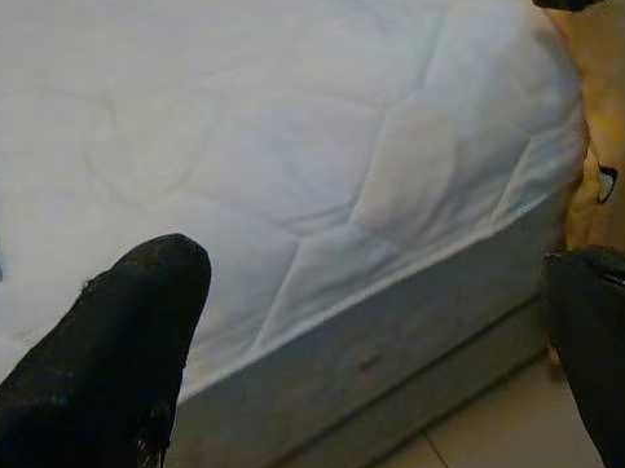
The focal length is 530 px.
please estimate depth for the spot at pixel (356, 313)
0.412 metres
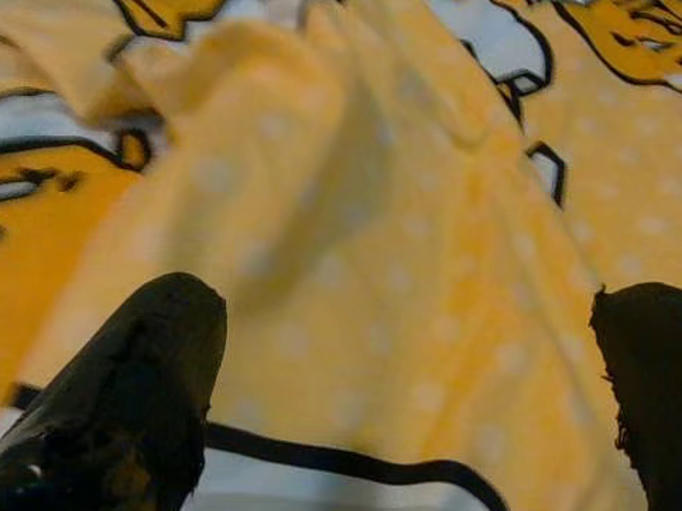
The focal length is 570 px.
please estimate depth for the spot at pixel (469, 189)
0.236 metres
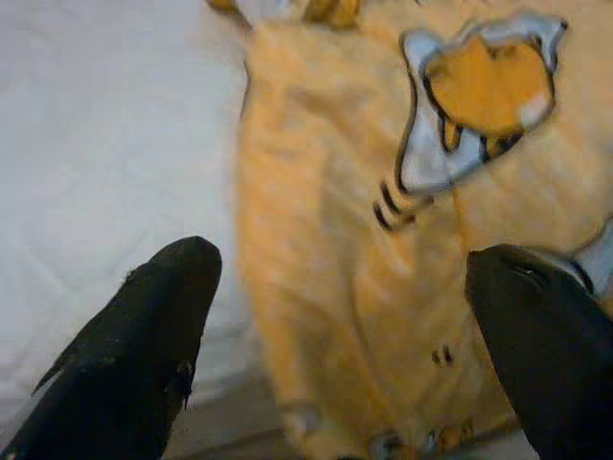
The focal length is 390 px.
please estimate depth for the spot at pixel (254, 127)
0.310 metres
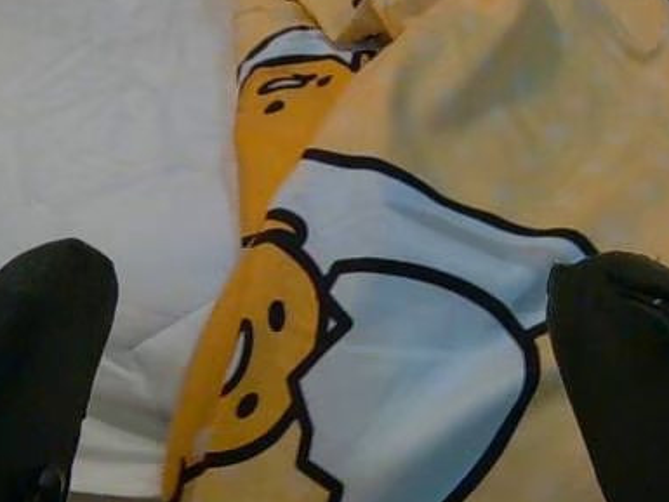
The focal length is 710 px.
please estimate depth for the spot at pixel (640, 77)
0.369 metres
